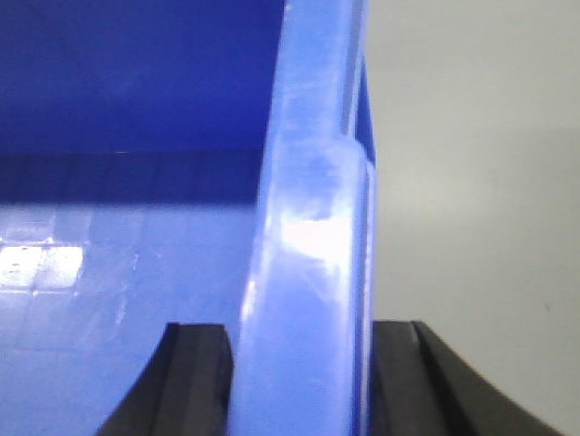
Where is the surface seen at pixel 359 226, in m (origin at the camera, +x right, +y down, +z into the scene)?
(0.014, 0.002, 0.106)

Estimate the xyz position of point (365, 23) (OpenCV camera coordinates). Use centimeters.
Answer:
(1.9, -5.0, 13.9)

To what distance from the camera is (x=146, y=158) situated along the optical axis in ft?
1.083

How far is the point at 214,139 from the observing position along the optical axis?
289mm

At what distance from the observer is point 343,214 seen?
4.13 inches

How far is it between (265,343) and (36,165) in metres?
0.305

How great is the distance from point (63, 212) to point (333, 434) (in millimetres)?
274

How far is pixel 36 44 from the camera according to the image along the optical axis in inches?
9.44

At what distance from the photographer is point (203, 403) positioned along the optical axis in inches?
3.37

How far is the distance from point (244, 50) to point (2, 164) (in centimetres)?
21.7

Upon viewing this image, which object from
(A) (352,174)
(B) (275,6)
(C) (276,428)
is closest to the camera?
(C) (276,428)

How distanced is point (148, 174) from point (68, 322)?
10.6 centimetres

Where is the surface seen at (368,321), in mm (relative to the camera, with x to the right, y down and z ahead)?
(14, 19, 99)

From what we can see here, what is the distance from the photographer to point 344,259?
100 millimetres

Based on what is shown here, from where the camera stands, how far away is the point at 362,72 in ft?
0.469

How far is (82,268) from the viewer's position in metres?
0.280

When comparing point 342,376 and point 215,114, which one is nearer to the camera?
point 342,376

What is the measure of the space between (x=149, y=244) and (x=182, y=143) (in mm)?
60

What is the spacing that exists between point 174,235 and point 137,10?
0.125m

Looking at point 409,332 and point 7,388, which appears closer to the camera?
point 409,332

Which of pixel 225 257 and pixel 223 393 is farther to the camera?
pixel 225 257

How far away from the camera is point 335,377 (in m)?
0.089

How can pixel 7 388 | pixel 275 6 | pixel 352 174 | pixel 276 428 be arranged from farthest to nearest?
pixel 7 388
pixel 275 6
pixel 352 174
pixel 276 428
